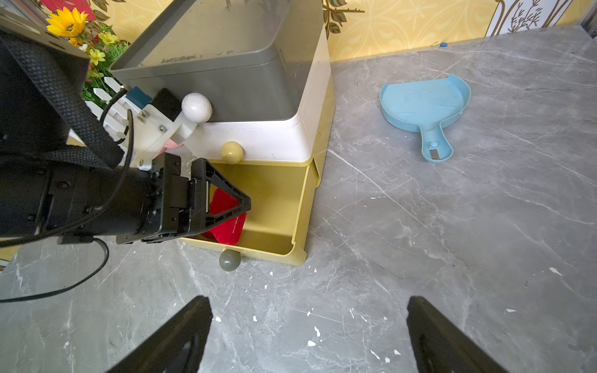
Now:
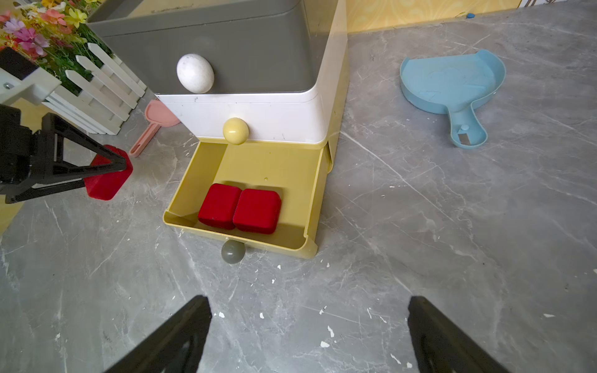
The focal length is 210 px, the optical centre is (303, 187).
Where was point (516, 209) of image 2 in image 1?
[482, 216]
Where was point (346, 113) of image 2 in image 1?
[333, 133]
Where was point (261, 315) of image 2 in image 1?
[254, 318]
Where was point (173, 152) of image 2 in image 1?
hidden
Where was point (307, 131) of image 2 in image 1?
[293, 152]
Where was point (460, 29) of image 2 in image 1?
[433, 57]
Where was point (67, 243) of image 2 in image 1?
[78, 257]
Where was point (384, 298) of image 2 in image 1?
[365, 299]
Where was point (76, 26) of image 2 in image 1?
[95, 64]
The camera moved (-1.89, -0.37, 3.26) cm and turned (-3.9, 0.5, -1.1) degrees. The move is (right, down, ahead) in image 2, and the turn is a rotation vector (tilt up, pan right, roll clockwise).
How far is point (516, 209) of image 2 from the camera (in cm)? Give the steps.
Match in image 1: (482, 216)
Lens distortion: small
Without the rotation = (482, 216) rotated by (3.9, -0.5, 1.1) degrees = (477, 205)
Shift in x = 477 - 516 = -39 px
Pixels from centre = 477 - 303 = 174 px
Depth = (focal length · move right - pixels from centre · move ahead) / shift = (210 · (-1.89) - 174 · 3.26) / (-39) = (-396.9 - 567.24) / (-39) = -964.14 / (-39) = 24.7 cm
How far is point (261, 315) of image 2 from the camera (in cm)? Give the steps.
Match in image 1: (254, 318)
Lens distortion: small, but non-square pixels can throw off triangulation
Depth by eye ≈ 25.4 cm
